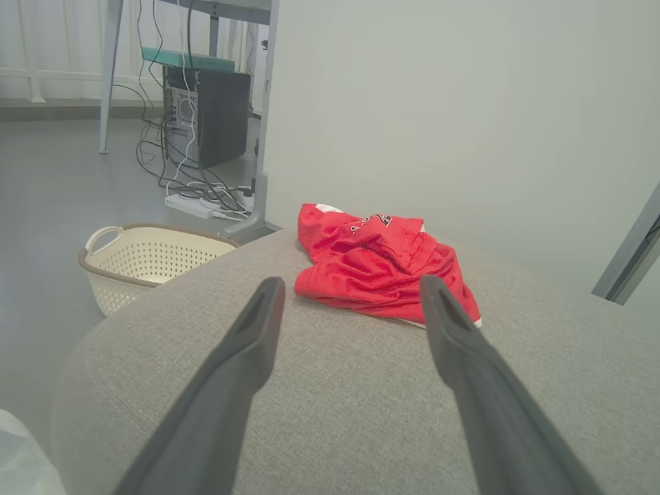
Which sits further from the lens, pixel 262,231 or pixel 608,319?
=> Pixel 262,231.
Need depth of pixel 16,186 from the camera.
=> 115.5 centimetres.
Can you tell me which is farther away, pixel 541,261 or pixel 634,430?
=> Pixel 541,261.
I want to know how far pixel 6,226 is from the camera.
=> 96.3 centimetres.
From where this photo was taken, how far away is pixel 548,218?
=> 70.4 centimetres.
Estimate, in the real 3D scene, the distance from pixel 541,261 to pixel 262,231.
=> 79.9 centimetres.
